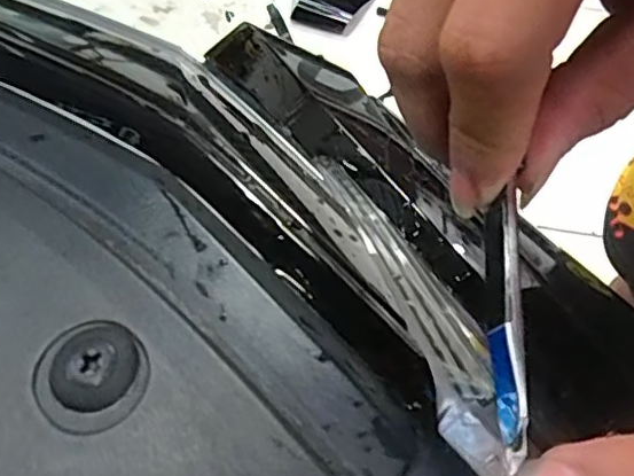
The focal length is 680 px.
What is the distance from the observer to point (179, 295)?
0.16 meters

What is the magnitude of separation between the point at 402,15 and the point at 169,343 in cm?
8.6

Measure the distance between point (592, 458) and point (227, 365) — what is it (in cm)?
7.5

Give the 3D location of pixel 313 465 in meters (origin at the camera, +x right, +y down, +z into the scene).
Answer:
(0.000, 0.042, 0.136)

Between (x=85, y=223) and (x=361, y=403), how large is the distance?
0.08 meters

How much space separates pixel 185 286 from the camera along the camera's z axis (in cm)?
15.9

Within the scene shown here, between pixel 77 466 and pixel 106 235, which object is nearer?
pixel 77 466

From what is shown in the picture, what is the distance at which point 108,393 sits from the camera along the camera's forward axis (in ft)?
0.46

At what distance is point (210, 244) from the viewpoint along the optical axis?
6.55 inches

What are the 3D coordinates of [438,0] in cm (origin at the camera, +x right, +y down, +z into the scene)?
(2.6, -5.0, 13.5)

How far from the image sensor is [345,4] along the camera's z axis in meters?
1.55

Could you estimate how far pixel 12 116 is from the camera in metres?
0.19

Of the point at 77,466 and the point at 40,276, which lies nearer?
the point at 77,466

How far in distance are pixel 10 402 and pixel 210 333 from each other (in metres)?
0.04

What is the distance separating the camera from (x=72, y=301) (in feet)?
0.50

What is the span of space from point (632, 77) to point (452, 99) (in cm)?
4.7

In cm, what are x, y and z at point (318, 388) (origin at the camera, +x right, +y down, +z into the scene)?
(0.1, 3.1, 14.9)

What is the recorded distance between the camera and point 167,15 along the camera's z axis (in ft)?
4.95

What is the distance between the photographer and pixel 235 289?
0.16 metres
